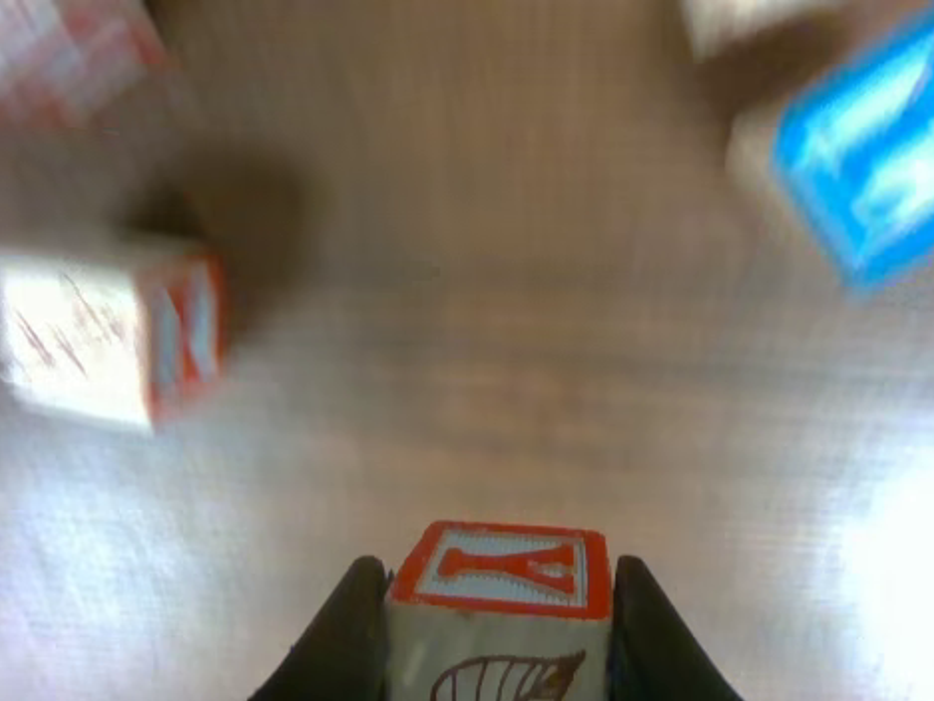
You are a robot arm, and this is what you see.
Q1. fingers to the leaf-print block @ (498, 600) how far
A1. About 1.7 cm.

